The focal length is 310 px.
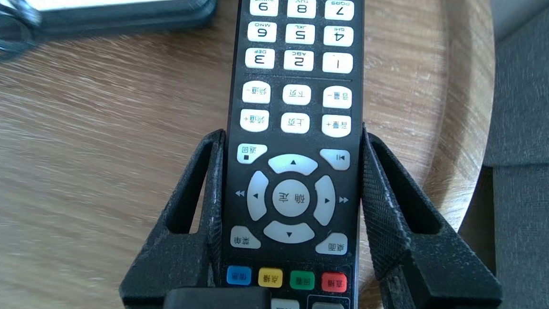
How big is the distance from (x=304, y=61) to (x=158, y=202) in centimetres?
10.4

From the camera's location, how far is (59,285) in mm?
146

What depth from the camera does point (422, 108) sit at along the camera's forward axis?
0.528ft

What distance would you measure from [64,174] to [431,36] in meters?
0.209

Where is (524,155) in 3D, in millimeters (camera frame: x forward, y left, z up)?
(479, -387, -1)

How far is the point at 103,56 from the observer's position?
159 millimetres

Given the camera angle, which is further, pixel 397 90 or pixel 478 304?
pixel 397 90

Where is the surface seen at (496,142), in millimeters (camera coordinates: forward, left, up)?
(548, -392, 22)

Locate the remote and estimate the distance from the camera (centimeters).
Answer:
[297,94], 9.7 centimeters

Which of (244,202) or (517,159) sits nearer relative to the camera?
(244,202)

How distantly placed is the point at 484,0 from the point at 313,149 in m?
0.142

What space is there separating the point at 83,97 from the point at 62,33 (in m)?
0.036

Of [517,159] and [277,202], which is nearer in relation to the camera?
[277,202]

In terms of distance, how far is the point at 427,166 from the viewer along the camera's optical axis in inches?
6.16

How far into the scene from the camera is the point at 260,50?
9.9 centimetres

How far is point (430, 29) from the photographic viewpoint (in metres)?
0.166

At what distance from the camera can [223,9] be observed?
0.528 ft

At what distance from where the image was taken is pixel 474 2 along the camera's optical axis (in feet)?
0.531
